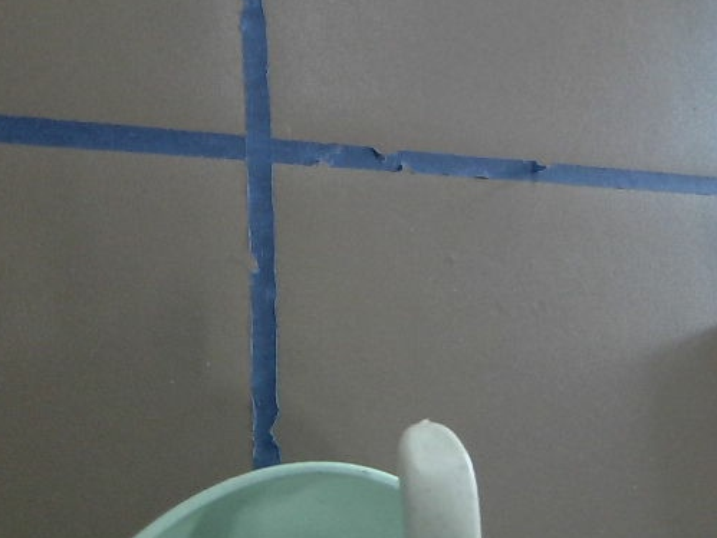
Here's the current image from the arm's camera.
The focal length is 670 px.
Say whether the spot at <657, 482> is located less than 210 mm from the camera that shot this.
No
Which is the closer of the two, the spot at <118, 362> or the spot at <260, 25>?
The spot at <118, 362>
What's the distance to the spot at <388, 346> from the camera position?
~259 mm
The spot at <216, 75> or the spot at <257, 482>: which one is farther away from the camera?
The spot at <216, 75>
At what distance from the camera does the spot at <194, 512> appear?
~173 mm
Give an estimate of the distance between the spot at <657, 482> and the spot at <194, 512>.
~214 mm
